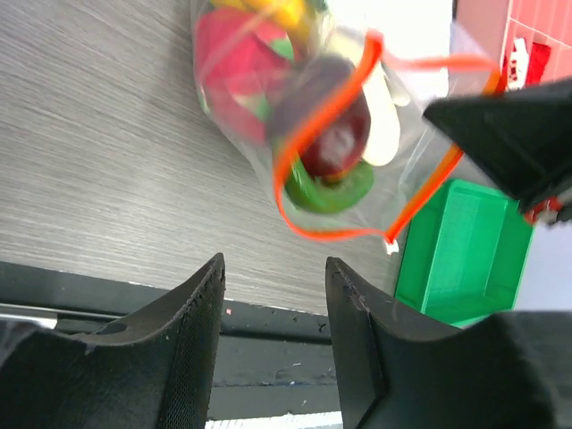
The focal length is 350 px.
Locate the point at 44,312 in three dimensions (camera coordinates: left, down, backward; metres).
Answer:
(0.204, 0.081, -0.291)

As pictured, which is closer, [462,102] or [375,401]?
[375,401]

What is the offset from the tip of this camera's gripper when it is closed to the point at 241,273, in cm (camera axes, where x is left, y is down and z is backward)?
(4.8, 4.6, -24.7)

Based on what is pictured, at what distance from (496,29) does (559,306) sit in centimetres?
61.5

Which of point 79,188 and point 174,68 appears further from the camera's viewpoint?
point 174,68

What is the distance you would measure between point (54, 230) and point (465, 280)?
0.722 metres

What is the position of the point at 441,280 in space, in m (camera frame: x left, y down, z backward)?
(-0.293, 0.121, -0.663)

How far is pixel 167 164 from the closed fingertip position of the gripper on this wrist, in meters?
0.214

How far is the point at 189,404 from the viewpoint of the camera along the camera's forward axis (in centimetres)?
8.7

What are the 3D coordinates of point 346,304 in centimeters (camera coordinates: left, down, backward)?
(-1.7, 2.6, -10.2)

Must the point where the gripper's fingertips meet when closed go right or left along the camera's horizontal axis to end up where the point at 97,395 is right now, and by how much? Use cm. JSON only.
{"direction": "left", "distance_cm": 2.4}

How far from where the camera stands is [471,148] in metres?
0.220

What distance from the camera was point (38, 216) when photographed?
273 mm

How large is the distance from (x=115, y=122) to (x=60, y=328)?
0.181m

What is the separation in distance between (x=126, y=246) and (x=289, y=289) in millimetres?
206

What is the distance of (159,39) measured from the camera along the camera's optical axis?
0.297m

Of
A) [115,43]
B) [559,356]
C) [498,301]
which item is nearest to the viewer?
[559,356]

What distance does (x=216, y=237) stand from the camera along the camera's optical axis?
369mm

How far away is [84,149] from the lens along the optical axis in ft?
0.923

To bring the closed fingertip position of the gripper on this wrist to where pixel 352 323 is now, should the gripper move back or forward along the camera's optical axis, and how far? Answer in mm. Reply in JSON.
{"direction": "back", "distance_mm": 54}

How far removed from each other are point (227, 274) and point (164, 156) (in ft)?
0.470

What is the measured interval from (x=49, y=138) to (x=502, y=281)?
2.793ft

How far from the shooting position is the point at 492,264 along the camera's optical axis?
78.4 centimetres

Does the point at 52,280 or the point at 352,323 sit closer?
the point at 352,323

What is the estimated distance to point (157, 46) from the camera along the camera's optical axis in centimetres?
29.7

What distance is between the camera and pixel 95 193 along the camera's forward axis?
29.3 centimetres

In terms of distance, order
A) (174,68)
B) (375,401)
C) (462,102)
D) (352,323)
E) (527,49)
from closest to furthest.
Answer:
(375,401) → (352,323) → (462,102) → (174,68) → (527,49)
